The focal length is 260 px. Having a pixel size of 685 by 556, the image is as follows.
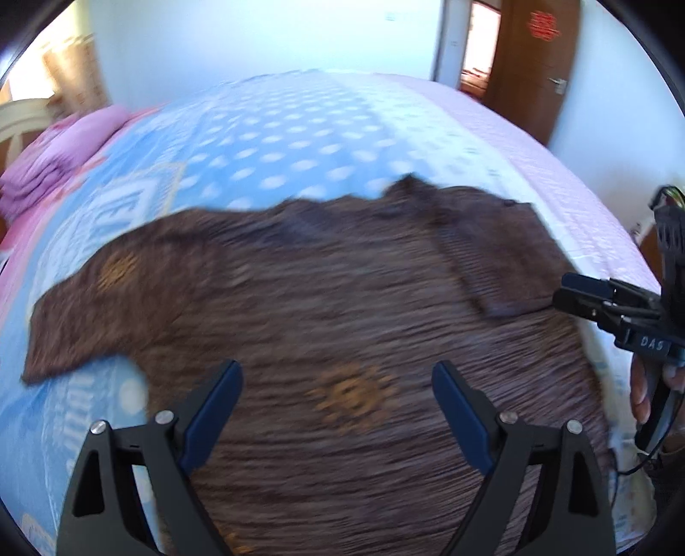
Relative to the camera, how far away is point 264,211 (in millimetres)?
249

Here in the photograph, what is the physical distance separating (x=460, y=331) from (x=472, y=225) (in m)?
0.129

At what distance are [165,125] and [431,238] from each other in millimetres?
727

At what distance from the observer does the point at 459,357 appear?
175 millimetres

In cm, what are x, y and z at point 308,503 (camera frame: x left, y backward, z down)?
(1.7, -12.3, 13.1)

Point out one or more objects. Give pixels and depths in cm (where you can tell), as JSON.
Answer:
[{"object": "brown door", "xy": [539, 56]}, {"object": "bed", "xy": [299, 137], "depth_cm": 38.8}, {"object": "brown knit sweater", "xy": [325, 308], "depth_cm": 20.3}]

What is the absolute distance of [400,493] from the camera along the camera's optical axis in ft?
0.409

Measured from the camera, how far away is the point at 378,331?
0.626 ft

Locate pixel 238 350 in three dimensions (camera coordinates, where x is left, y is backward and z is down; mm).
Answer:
(71, -181, 43)

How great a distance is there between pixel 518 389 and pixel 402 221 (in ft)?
0.636

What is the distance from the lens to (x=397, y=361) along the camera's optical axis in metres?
0.177

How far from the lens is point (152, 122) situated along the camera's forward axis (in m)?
0.536

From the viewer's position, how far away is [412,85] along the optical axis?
0.732 metres

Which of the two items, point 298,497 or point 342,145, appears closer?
point 298,497

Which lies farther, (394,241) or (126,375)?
(394,241)

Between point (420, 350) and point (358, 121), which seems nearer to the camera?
point (420, 350)

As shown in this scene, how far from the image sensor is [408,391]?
164mm

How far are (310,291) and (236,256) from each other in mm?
81
